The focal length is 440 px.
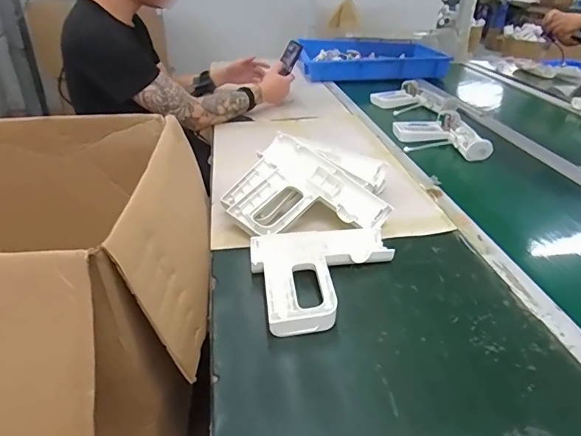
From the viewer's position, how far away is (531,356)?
1.646 feet

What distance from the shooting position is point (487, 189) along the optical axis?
39.70 inches

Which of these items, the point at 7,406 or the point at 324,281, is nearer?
the point at 7,406

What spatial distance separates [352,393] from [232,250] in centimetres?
30.5

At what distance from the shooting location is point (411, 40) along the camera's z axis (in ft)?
6.416

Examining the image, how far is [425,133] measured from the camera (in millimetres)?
1108

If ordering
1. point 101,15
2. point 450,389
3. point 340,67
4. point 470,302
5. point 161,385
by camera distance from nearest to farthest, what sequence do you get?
1. point 450,389
2. point 161,385
3. point 470,302
4. point 101,15
5. point 340,67

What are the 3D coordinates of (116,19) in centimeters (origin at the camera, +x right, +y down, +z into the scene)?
(-48.0, -54.9, 121.0)

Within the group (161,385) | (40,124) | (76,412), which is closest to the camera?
(76,412)

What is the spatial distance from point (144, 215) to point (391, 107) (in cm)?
103.8

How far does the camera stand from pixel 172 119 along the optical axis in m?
0.745

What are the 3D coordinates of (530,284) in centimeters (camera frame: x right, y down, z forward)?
(33.6, 9.3, 61.3)

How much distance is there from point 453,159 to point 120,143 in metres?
0.748

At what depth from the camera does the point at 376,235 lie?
0.679m

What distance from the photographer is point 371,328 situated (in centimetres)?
53.4

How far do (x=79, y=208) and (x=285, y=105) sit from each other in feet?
2.408

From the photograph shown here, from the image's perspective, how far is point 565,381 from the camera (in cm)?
47.4

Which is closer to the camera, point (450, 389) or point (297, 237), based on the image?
point (450, 389)

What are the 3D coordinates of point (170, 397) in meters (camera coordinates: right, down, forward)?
(-0.149, 0.223, 0.544)

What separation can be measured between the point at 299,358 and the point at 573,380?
296 mm

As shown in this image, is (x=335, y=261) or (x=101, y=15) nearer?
(x=335, y=261)

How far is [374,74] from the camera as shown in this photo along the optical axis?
166.3cm

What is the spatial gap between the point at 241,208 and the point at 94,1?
0.820m
